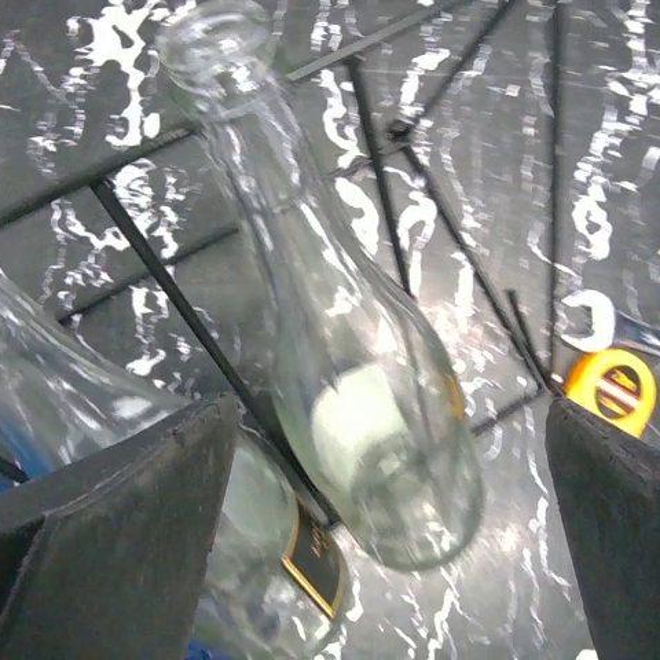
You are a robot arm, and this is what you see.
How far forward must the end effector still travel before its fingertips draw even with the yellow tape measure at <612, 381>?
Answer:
About 15.3cm.
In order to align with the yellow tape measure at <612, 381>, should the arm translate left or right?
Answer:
Right.
